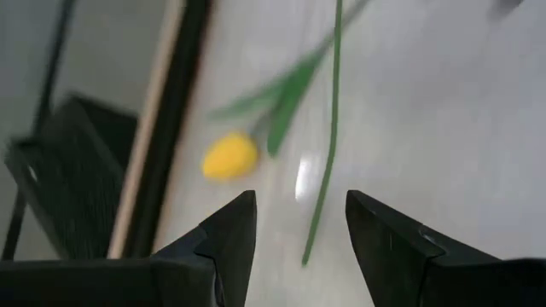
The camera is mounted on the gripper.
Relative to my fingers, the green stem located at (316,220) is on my right.
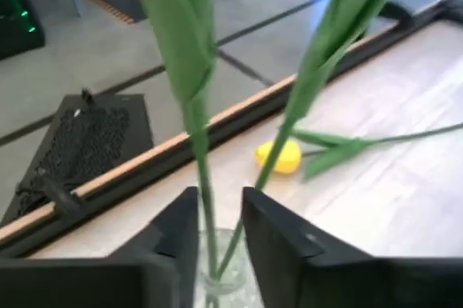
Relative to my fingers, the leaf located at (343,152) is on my right.
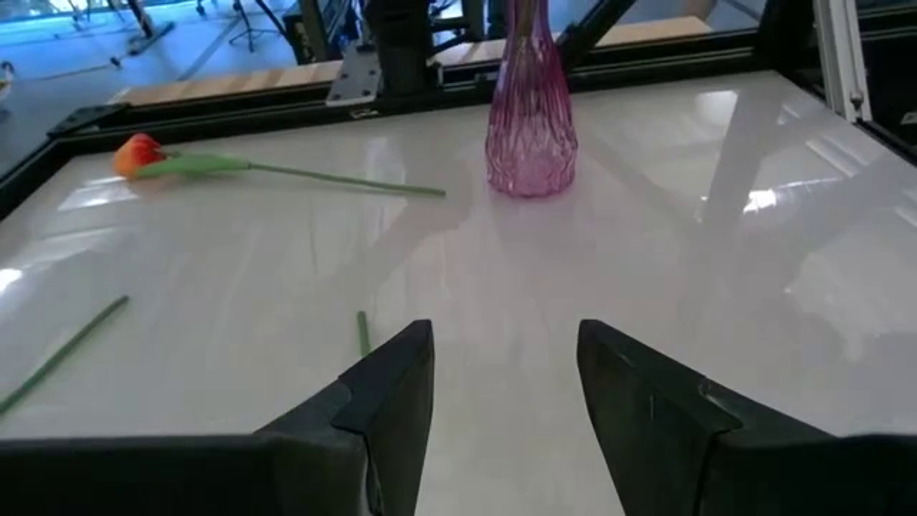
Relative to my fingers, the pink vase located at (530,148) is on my right.
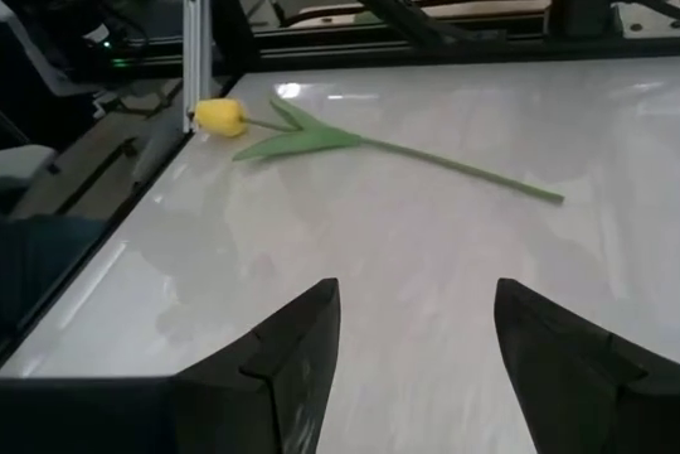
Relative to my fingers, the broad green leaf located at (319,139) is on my left.
